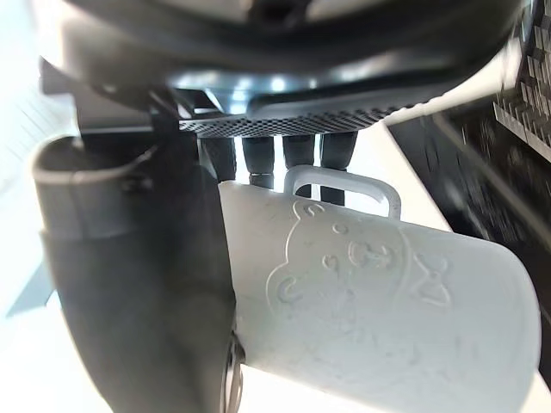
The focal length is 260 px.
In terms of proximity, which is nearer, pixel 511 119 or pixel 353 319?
pixel 353 319

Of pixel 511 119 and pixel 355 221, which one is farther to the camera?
pixel 511 119

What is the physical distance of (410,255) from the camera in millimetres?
78

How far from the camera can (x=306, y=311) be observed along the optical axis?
0.238 feet

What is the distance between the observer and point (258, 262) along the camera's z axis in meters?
0.079

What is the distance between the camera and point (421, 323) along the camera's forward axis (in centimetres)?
6.9

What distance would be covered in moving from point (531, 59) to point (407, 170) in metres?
0.308

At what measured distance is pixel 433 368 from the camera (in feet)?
0.217

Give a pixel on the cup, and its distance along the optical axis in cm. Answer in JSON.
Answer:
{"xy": [379, 301], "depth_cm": 7.2}

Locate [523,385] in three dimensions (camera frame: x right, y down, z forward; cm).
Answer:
(6.1, 4.4, 6.3)

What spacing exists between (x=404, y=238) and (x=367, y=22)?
0.199 feet

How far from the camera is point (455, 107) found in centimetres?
57.9

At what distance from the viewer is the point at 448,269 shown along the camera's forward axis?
7.5 cm

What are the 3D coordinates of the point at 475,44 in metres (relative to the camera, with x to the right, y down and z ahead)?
(0.036, -0.030, 0.046)

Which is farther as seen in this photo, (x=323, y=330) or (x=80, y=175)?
(x=323, y=330)

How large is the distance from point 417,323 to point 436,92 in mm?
57

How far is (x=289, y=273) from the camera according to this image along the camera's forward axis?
0.252 ft

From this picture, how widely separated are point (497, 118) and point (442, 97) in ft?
0.446
